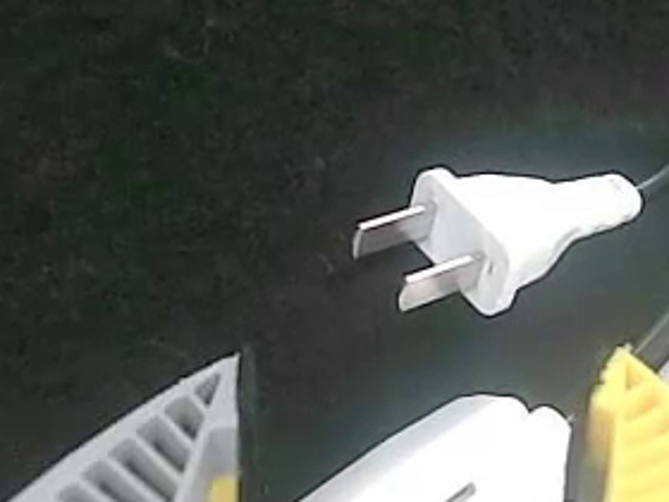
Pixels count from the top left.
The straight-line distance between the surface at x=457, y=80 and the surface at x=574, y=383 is 5.3 centimeters.
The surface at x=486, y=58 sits 17.6 centimeters from the camera.
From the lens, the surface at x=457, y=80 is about 17.5 centimeters away.
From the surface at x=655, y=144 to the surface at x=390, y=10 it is 5.2 centimeters.
